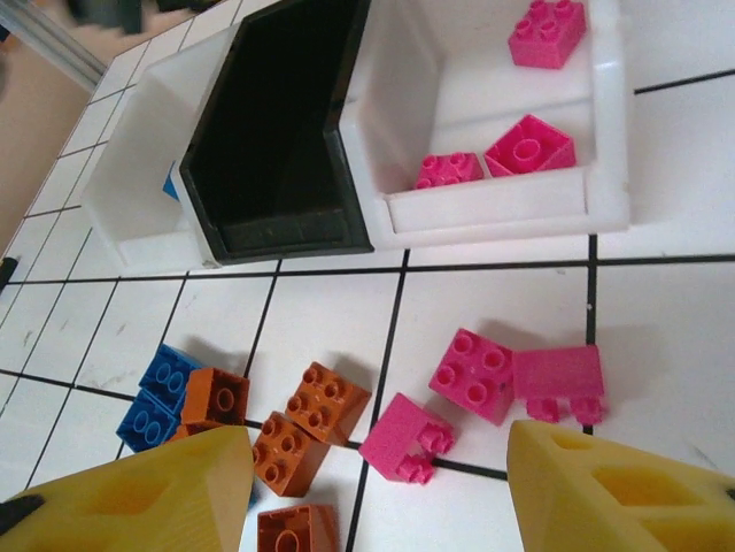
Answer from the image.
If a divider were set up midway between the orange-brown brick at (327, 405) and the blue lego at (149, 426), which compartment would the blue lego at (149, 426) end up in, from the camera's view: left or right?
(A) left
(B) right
(A) left
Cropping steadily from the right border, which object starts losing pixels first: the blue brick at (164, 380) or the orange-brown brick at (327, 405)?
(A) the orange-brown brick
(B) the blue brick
(A) the orange-brown brick
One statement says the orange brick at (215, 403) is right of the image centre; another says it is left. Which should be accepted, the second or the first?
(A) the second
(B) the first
(A) the second
